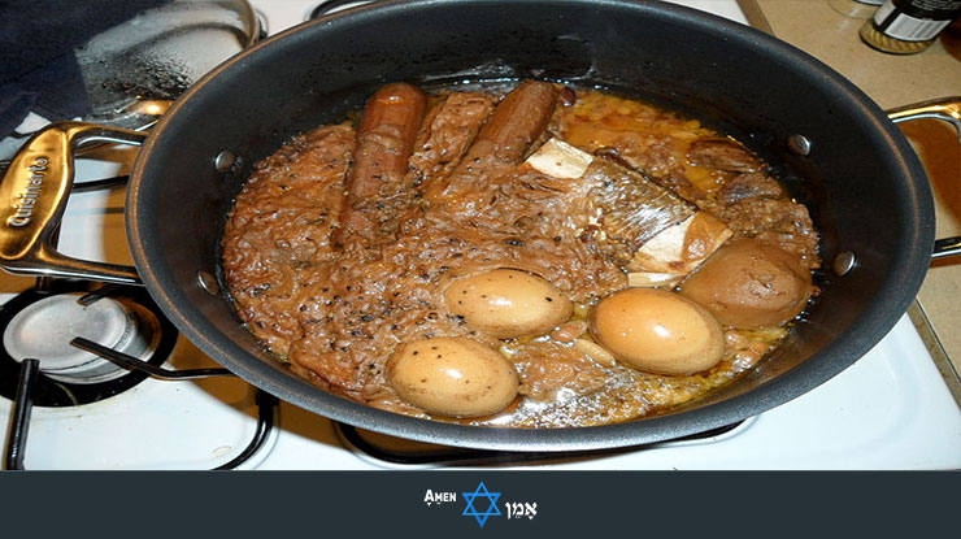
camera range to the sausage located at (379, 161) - 39.2 cm
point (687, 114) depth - 43.7 cm
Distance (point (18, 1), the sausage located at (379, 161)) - 21.1 cm
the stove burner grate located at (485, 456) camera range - 33.5 cm
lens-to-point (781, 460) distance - 33.6 cm
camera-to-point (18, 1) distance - 41.2 cm
